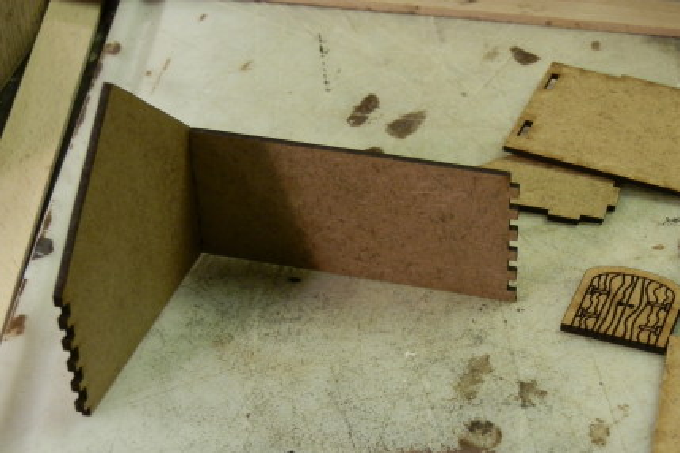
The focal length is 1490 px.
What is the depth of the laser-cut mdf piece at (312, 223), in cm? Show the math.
Edge pixels: (63, 248), (516, 248)
Actual span ≈ 13.9 cm
Apparent span = 516 − 63 = 453 px
Distance from the camera = focal length × actual span / apparent span = 1490 × 13.9 / 453 = 45.7 cm
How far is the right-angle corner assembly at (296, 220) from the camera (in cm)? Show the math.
Edge pixels: (64, 249), (517, 249)
Actual span ≈ 13.9 cm
Apparent span = 517 − 64 = 453 px
Distance from the camera = focal length × actual span / apparent span = 1490 × 13.9 / 453 = 45.7 cm
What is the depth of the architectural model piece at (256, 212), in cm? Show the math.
Edge pixels: (64, 249), (517, 249)
Actual span ≈ 13.9 cm
Apparent span = 517 − 64 = 453 px
Distance from the camera = focal length × actual span / apparent span = 1490 × 13.9 / 453 = 45.7 cm
